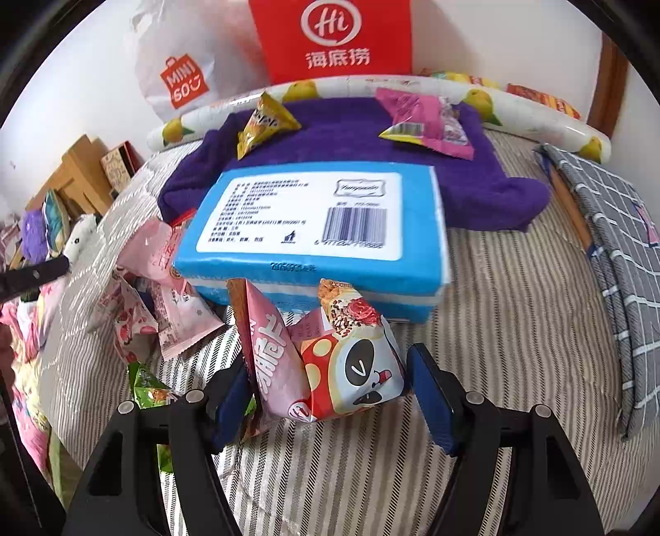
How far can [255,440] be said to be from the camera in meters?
0.124

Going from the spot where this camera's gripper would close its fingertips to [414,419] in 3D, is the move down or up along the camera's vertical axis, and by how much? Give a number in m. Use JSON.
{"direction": "down", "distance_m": 0.041}

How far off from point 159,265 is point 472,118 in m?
0.347

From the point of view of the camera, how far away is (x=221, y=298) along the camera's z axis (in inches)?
6.38

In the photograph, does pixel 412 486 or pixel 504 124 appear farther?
pixel 504 124

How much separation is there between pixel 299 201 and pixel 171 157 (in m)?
0.390

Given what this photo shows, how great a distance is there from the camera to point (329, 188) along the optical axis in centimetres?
13.7

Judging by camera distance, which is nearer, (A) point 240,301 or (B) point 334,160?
(A) point 240,301

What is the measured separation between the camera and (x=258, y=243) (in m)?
0.124

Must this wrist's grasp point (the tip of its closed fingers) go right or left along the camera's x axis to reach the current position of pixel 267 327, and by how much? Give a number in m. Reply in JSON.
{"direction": "left", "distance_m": 0.026}

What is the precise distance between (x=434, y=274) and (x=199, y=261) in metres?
0.122

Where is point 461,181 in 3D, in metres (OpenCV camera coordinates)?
(0.120, -0.094, 0.207)

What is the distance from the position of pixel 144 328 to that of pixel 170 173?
291 mm

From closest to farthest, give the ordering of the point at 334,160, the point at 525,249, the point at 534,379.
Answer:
1. the point at 534,379
2. the point at 525,249
3. the point at 334,160

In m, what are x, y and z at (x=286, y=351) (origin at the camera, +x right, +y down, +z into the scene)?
(-0.018, 0.026, 0.087)

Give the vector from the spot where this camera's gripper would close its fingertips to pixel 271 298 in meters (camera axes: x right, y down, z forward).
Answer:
(-0.039, -0.026, 0.019)

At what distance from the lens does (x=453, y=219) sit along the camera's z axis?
0.180 metres

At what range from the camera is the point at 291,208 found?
0.133 m

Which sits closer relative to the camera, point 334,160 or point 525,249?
point 525,249

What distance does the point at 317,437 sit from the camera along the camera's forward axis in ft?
0.406

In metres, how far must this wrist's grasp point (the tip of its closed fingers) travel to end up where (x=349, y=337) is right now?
0.043

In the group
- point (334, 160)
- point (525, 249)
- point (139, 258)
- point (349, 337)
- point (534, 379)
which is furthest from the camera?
point (334, 160)

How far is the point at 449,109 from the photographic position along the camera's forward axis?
21.0 centimetres

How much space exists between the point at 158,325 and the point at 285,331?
12.0cm

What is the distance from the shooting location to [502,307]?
14.9 centimetres

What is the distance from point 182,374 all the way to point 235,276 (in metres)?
0.089

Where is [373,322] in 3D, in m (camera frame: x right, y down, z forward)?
(0.014, 0.016, 0.093)
